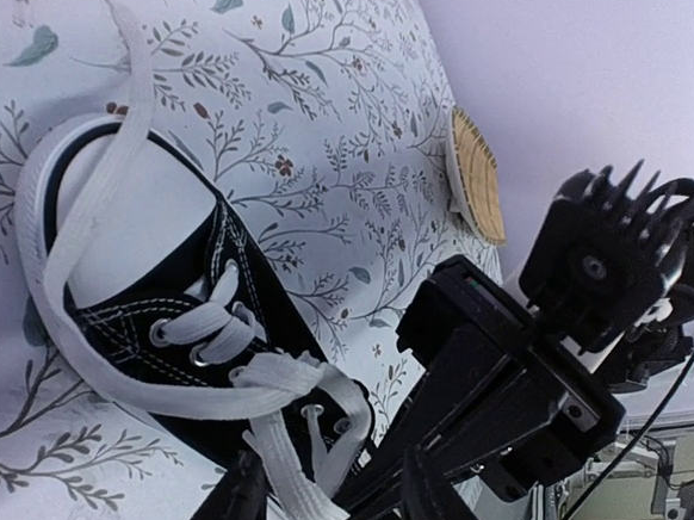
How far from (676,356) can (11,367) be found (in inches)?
13.39

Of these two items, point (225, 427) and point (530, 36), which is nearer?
point (225, 427)

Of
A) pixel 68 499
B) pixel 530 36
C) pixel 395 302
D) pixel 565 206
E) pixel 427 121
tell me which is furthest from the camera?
pixel 530 36

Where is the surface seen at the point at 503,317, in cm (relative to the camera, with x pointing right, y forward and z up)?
(5.9, 14.4, -2.2)

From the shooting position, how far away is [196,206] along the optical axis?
0.442 feet

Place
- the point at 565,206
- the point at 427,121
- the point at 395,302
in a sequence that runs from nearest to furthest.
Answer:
the point at 565,206
the point at 395,302
the point at 427,121

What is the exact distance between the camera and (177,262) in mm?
123

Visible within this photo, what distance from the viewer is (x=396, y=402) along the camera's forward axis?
296 millimetres

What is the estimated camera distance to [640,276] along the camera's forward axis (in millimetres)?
74

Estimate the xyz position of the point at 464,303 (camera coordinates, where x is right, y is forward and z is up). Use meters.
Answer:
(0.043, 0.145, -0.016)

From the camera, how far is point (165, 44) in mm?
170

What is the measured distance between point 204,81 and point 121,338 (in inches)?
5.64

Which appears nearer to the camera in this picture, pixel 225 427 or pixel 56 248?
pixel 56 248

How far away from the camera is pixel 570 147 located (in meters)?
0.552

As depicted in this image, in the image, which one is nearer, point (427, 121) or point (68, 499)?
point (68, 499)

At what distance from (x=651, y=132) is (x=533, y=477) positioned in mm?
581

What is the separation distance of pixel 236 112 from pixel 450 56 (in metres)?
0.514

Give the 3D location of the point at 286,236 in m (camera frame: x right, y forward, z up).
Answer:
(-0.034, 0.226, 0.013)

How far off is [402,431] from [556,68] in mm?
613

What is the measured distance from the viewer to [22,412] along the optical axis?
99 millimetres

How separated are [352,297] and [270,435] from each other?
6.58 inches

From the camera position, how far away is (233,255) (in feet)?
0.492

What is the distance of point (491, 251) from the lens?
0.592m
